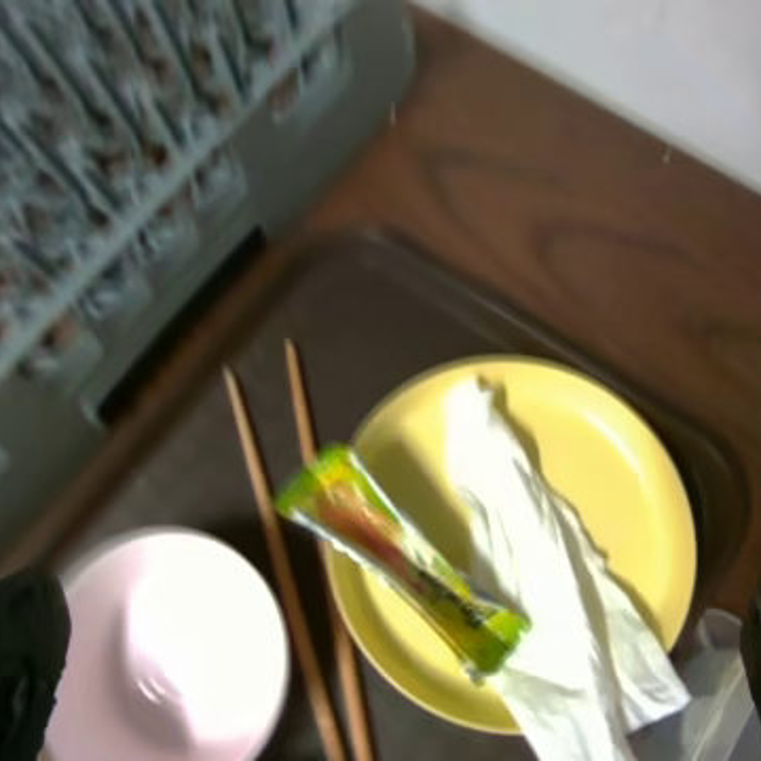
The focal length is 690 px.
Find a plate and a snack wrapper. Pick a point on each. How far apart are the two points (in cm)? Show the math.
Plate: at (601, 455), depth ≈ 37.4 cm
Snack wrapper: at (332, 499), depth ≈ 34.7 cm
Offset in the image plane ≈ 14.5 cm
Depth offset = 37.4 - 34.7 = 2.7 cm
Total distance = sqrt(offset in the image plane^2 + depth offset^2) = sqrt(14.5^2 + 2.7^2) = 14.7 cm
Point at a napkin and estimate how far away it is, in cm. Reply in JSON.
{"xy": [586, 683], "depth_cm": 31.5}
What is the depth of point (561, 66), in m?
0.450
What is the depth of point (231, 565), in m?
0.329
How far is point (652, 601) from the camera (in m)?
0.347
